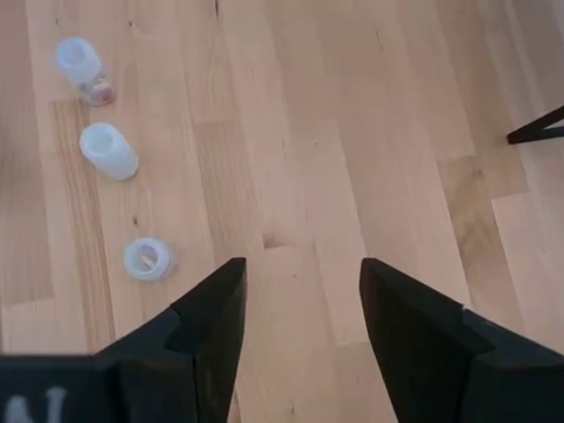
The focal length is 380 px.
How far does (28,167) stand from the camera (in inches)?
13.43

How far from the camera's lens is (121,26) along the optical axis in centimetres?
37.6

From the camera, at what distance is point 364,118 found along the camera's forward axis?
391mm

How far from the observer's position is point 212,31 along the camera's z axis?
1.270 feet

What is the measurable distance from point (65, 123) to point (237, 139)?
0.163 meters

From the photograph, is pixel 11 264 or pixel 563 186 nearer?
pixel 11 264

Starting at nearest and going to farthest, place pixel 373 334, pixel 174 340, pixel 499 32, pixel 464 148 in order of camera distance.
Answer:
1. pixel 174 340
2. pixel 373 334
3. pixel 464 148
4. pixel 499 32

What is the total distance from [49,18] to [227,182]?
24.2cm

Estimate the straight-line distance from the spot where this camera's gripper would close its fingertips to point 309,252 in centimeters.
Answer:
25.2

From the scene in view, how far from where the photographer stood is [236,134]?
1.216 feet

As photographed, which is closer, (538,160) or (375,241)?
(375,241)

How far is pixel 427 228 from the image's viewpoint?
0.379m

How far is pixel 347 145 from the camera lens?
383 mm

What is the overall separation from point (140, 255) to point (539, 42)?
482 mm

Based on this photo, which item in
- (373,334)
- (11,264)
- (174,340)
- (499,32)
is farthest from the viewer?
(499,32)

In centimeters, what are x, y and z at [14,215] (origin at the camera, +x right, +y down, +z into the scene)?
(-23.9, 0.4, 33.3)

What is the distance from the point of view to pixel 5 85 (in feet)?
1.156

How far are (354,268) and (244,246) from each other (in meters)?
0.105

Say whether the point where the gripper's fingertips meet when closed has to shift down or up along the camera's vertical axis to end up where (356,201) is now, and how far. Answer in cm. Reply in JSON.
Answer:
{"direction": "up", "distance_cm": 2.8}

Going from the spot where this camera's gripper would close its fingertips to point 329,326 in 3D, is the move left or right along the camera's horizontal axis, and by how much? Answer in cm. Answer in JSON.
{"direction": "right", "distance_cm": 3.5}

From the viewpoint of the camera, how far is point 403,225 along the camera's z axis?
14.82 inches

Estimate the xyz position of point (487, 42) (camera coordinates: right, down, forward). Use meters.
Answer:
(0.228, -0.188, 0.427)

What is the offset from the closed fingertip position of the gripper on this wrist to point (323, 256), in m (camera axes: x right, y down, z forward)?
(0.031, 0.024, 0.251)

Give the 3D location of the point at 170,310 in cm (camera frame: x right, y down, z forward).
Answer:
(-2.1, 1.9, 7.2)

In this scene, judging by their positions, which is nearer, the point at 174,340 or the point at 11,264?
the point at 174,340

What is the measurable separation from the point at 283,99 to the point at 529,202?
275 mm

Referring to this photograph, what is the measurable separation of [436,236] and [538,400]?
35.1cm
